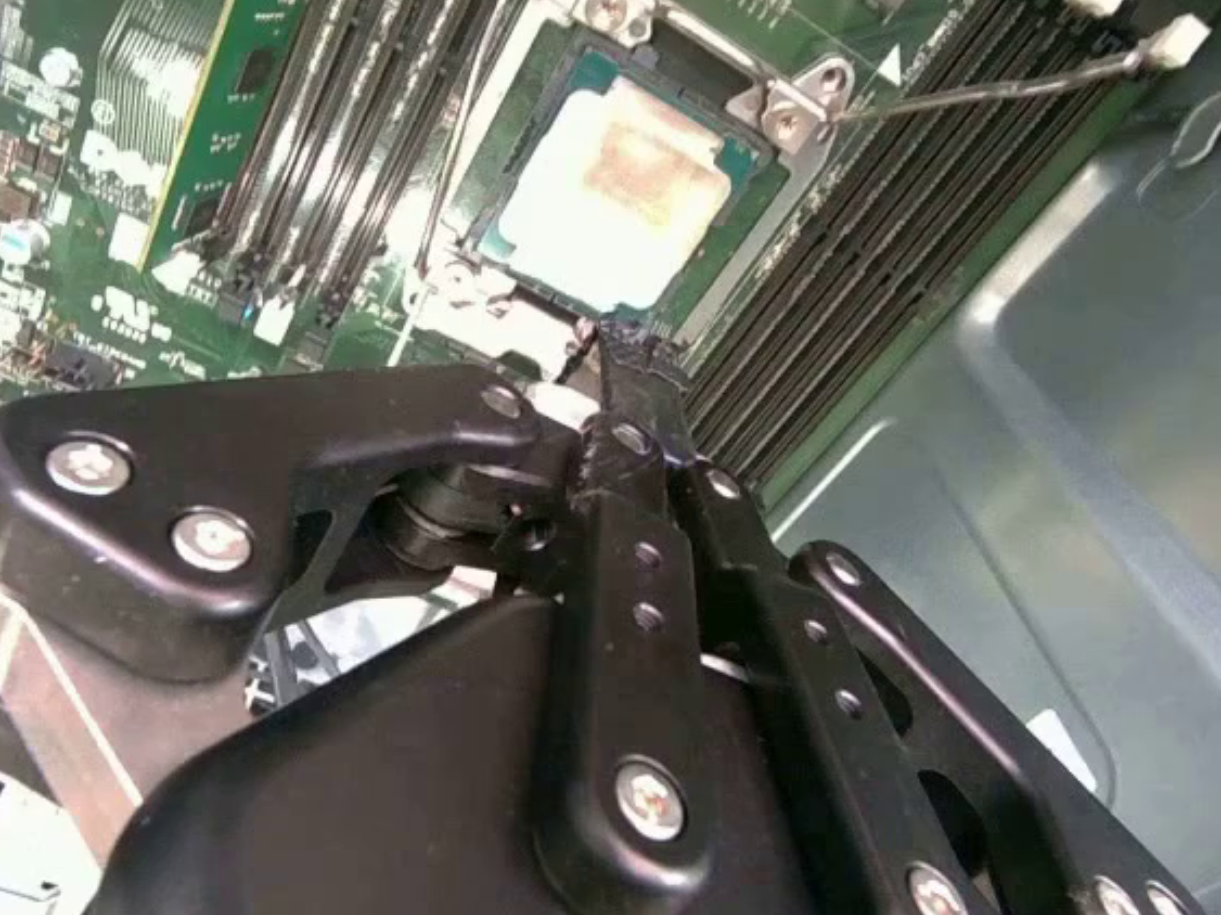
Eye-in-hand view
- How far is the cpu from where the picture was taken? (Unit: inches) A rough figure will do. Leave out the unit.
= 8
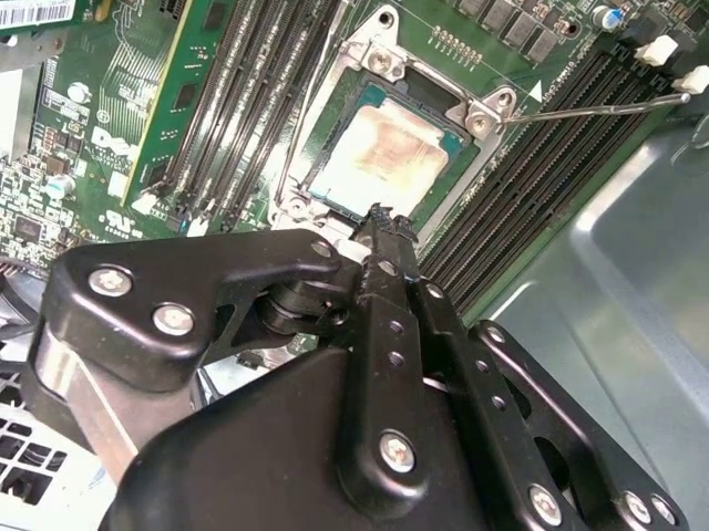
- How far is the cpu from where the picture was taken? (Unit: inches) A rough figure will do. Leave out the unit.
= 7
